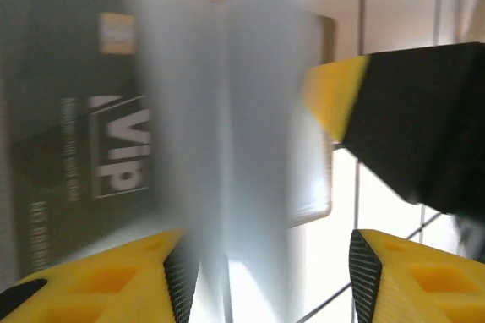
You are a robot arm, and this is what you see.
* **the dark card at (92, 145) fingertip range:** 6cm
